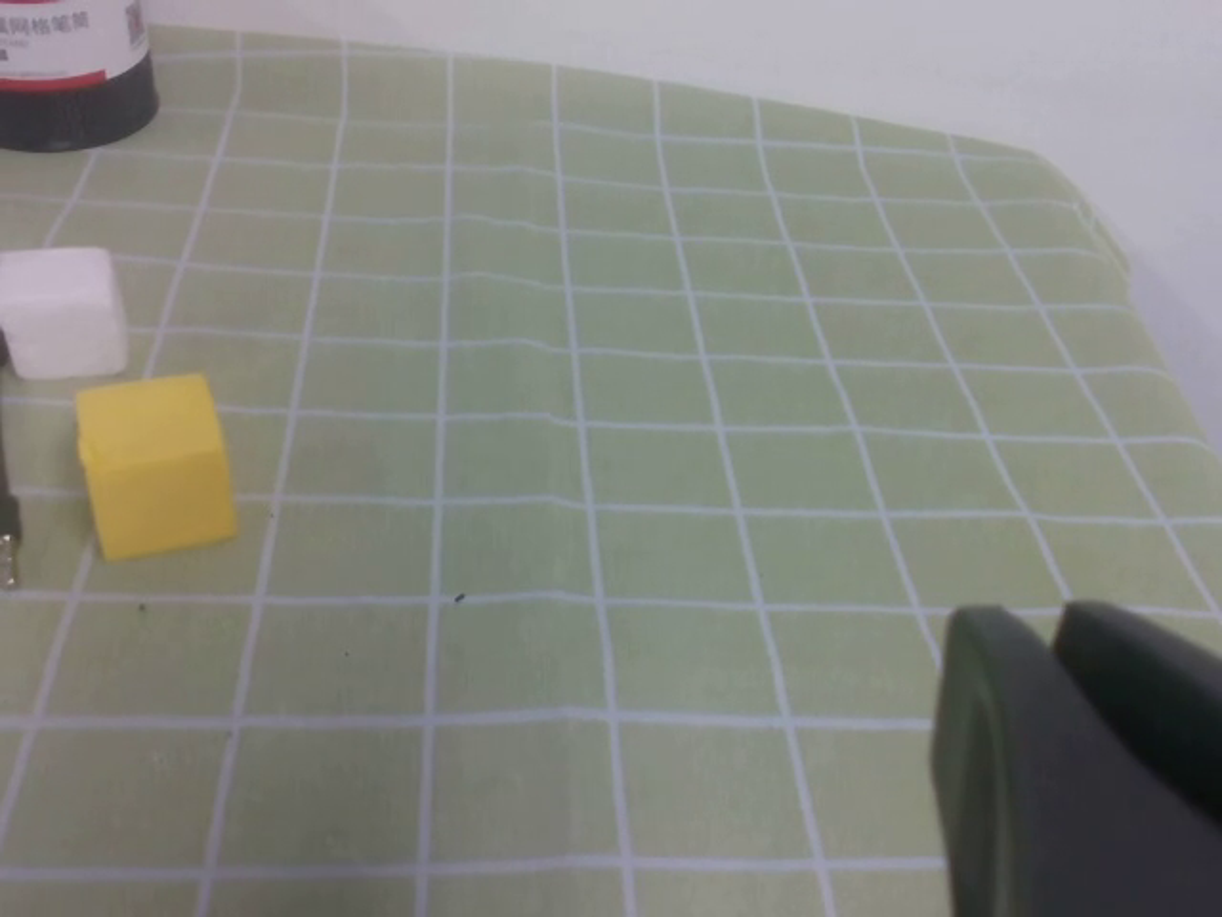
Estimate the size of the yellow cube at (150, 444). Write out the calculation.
Actual size ~ 4.9 cm
Edge pixels: (138, 381), (172, 551)
Size in pixels = sqrt((172 - 138)**2 + (551 - 381)**2) = 173 px
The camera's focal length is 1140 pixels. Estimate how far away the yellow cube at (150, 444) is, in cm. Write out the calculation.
Depth = focal length * actual size / size in pixels = 1140 * 4.9 / 173 = 32.3 cm
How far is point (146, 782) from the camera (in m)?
0.278
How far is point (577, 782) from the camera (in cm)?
29.4
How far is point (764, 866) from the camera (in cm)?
28.4
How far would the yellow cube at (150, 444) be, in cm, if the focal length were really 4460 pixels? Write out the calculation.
Depth = focal length * actual size / size in pixels = 4460 * 4.9 / 173 = 126.3 cm
